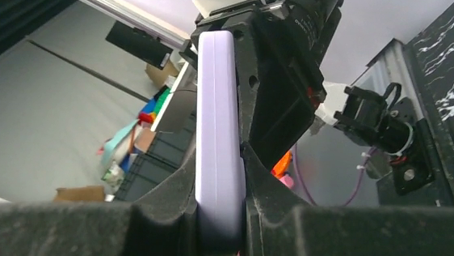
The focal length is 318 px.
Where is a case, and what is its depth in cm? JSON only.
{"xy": [217, 151], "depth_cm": 8.4}
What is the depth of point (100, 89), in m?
3.108
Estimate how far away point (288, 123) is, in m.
0.233
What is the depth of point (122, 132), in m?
2.554
